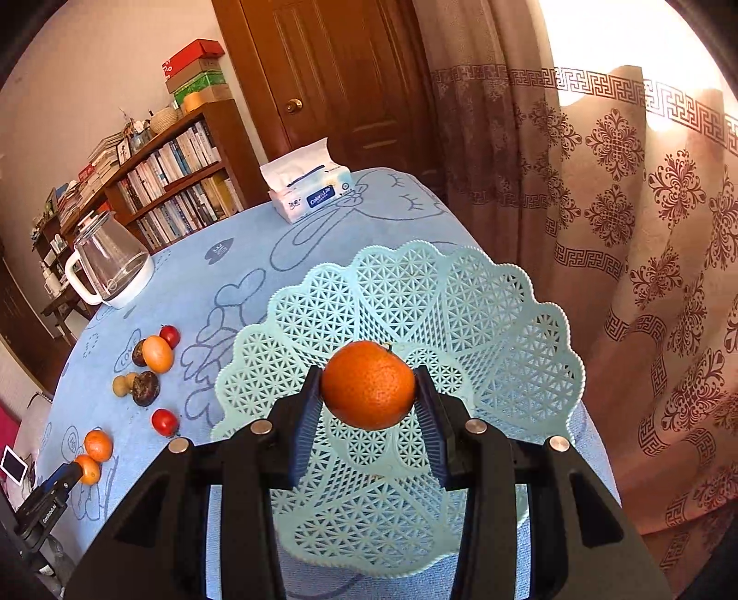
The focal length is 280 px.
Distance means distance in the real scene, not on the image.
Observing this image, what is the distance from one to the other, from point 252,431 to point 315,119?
4.152 feet

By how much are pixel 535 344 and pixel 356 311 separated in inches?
5.45

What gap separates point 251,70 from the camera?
84.3 cm

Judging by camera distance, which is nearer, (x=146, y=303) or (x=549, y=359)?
(x=549, y=359)

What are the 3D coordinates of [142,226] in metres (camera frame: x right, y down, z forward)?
(-1.240, -0.416, 1.169)

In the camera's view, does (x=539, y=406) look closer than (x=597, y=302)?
Yes

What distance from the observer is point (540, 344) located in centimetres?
14.2

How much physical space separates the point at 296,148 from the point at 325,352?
1181mm

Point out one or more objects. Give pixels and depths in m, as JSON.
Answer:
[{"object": "pale green lattice basket", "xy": [517, 323], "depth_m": 0.163}]

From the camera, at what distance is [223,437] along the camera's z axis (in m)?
0.140

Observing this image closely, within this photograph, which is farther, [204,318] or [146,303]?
[146,303]

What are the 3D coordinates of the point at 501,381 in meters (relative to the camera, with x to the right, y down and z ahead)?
(0.086, 0.051, 0.161)

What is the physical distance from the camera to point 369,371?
10.6cm

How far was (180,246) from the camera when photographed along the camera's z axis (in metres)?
0.528

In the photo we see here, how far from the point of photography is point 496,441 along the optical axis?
0.066 meters

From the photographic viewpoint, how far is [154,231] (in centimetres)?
119.4

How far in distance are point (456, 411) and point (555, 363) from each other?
8.6 cm

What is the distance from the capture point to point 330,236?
0.364m
